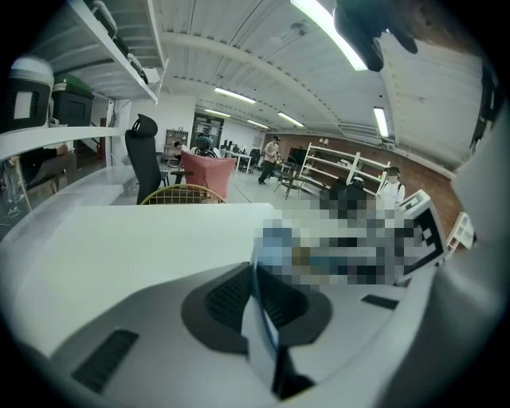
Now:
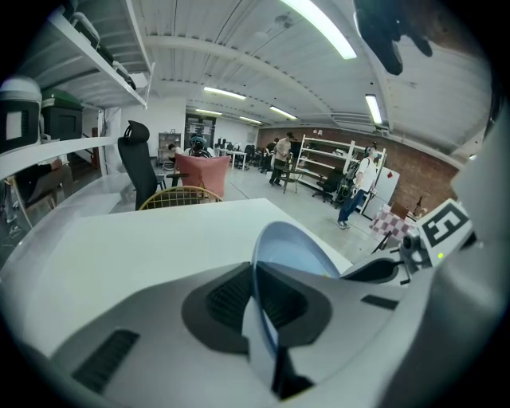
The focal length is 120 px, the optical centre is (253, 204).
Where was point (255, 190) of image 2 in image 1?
[257, 194]
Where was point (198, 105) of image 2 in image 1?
[207, 105]
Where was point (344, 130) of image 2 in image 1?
[350, 141]
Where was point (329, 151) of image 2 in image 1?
[334, 161]
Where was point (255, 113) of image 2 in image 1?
[263, 118]
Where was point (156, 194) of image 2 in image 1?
[159, 190]
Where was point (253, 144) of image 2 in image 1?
[259, 148]
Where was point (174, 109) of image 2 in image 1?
[184, 107]
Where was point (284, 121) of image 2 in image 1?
[291, 128]
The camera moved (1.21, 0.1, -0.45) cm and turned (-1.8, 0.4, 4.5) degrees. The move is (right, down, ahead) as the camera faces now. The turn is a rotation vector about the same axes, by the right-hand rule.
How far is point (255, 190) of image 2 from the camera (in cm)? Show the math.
Match in image 1: (257, 194)
Lens distortion: small
Without the rotation = (257, 194) rotated by (1.8, -0.4, -4.5) degrees = (255, 190)
Disparity in x = 255 − 255 = 0 px, too small to triangulate
Estimated depth ≈ 306.4 cm
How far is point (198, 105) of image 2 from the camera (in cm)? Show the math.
Match in image 1: (207, 105)
Lens distortion: too large to triangulate
Estimated depth ≈ 405.1 cm
